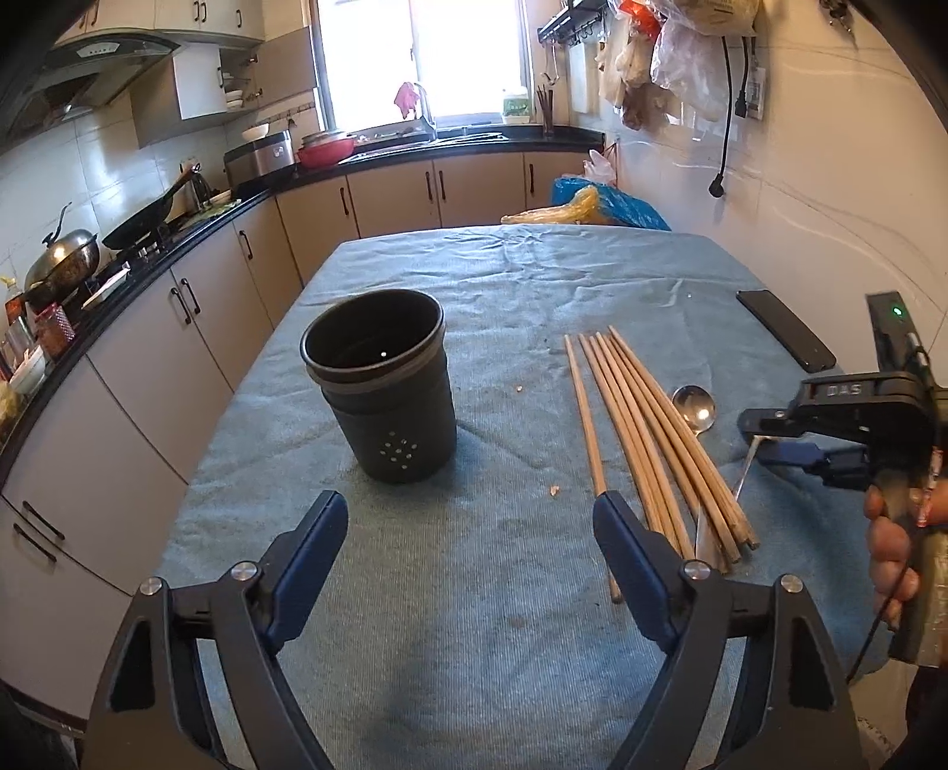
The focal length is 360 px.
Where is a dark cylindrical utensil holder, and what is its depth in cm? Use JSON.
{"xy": [396, 413], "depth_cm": 19.2}
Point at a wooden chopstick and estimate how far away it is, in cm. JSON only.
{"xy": [729, 506], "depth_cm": 18.2}
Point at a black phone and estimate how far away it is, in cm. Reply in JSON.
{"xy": [778, 319], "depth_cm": 34.3}
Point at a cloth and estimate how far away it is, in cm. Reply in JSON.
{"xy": [466, 637], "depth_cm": 16.1}
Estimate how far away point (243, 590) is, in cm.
6.3
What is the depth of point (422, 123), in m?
1.49
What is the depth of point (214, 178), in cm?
139.6
